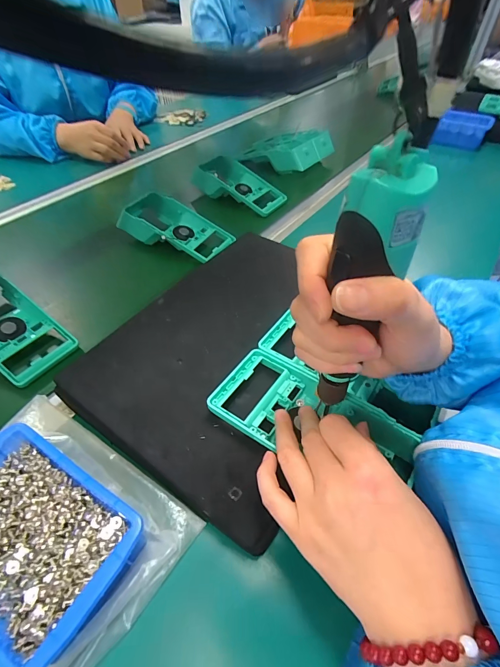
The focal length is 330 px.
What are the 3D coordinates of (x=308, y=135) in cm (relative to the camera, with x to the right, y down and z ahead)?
(13.2, -45.0, 77.9)

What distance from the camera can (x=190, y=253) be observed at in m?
0.511

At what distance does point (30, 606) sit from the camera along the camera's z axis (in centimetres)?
19.6

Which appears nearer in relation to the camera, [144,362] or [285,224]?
[144,362]

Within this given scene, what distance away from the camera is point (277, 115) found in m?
1.111

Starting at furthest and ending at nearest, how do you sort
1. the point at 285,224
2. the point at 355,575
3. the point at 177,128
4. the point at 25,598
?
1. the point at 177,128
2. the point at 285,224
3. the point at 25,598
4. the point at 355,575

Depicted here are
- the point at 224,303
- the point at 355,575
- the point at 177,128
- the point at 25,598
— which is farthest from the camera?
the point at 177,128

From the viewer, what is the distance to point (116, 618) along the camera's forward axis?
212 mm

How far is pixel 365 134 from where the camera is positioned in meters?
1.385

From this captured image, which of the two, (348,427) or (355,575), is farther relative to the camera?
(348,427)

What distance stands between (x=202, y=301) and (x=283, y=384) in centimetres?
16.0

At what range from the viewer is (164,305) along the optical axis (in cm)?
39.7

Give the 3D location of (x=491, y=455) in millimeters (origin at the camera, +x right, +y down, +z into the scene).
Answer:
(142, 72, 195)

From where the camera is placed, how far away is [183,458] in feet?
0.879

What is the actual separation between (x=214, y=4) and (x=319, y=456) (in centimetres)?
154.2

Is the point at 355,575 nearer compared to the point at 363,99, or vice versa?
the point at 355,575

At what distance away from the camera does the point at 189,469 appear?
26.0cm

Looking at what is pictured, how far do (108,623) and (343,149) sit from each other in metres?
1.509

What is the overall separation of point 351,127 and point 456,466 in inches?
55.26

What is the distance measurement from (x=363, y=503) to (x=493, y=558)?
0.202ft

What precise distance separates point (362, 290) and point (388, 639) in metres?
0.181

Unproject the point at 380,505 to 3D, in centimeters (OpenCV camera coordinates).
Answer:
(7.2, 9.6, 18.1)

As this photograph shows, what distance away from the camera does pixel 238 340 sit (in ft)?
1.203
